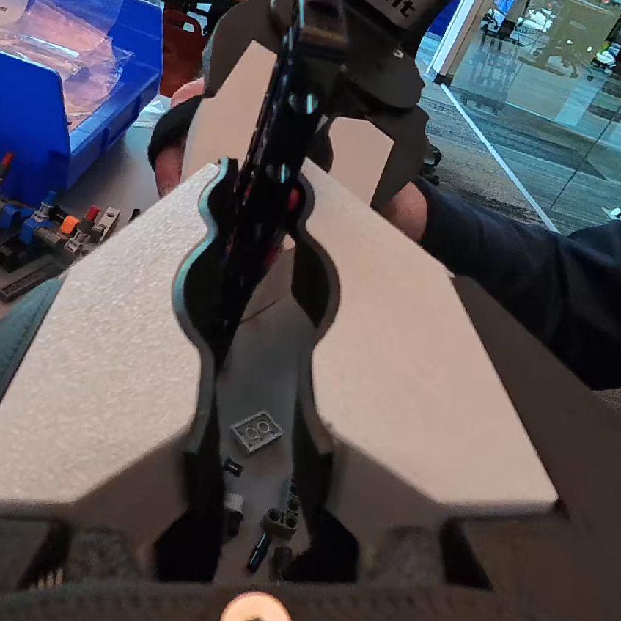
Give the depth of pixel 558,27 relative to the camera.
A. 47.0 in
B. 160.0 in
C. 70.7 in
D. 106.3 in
B
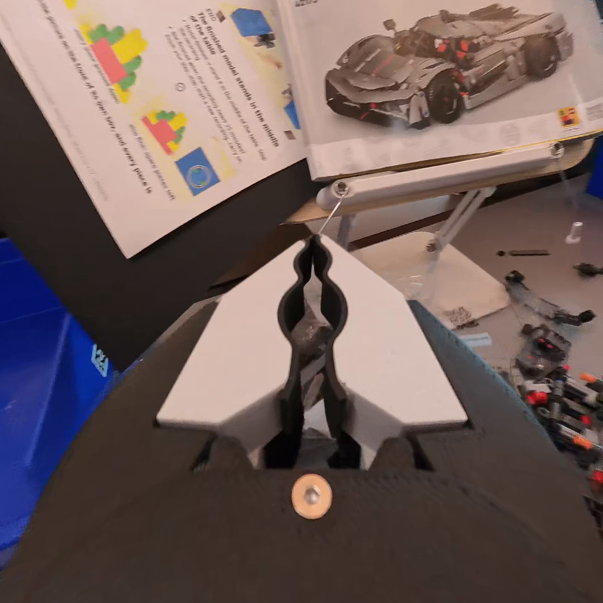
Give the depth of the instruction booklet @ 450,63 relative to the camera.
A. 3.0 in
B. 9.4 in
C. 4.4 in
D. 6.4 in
B
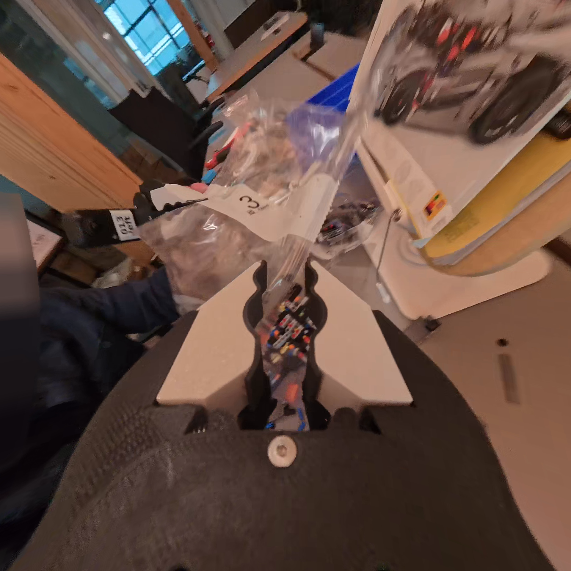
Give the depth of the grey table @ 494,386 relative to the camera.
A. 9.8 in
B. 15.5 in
A
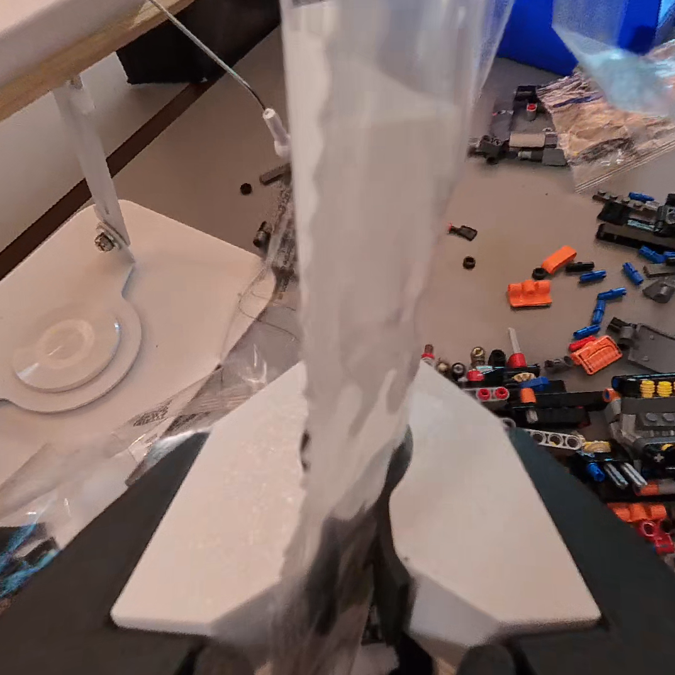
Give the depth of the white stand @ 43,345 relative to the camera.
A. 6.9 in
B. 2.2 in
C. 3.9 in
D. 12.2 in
D
